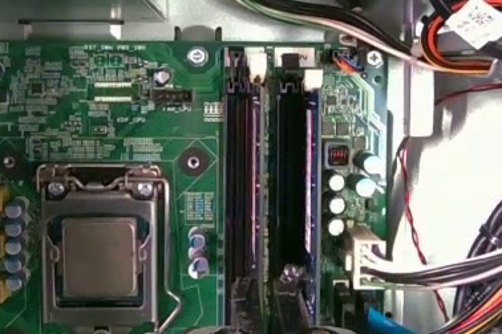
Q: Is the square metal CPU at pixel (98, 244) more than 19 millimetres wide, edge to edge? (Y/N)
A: Y.
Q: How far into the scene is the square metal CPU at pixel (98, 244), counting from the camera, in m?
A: 0.209 metres.
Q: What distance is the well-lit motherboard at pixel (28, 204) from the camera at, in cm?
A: 21.4 centimetres.
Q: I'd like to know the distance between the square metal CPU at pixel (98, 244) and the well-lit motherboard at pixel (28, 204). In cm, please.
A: 3.4 centimetres.
